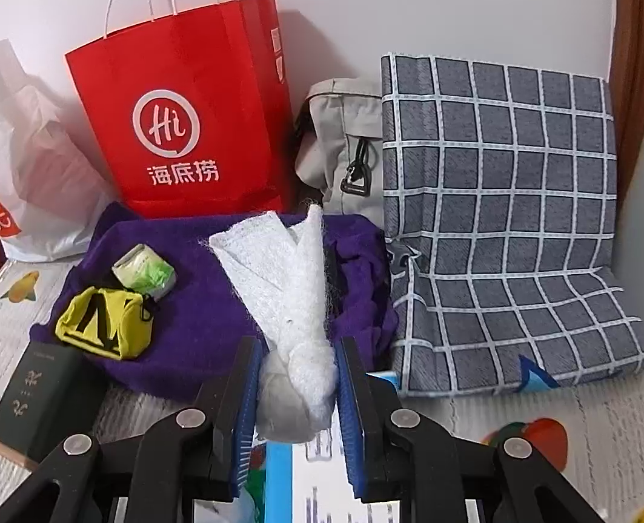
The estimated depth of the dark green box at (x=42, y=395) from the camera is 9 inches.
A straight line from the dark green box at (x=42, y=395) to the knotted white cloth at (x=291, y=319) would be 10 inches long.
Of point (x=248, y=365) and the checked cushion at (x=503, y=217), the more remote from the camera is the checked cushion at (x=503, y=217).
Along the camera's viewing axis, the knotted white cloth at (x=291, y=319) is 5 inches out.
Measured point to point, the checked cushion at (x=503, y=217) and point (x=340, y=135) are 8 inches apart.
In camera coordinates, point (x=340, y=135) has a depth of 15 inches.
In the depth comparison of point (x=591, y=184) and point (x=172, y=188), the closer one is point (x=591, y=184).
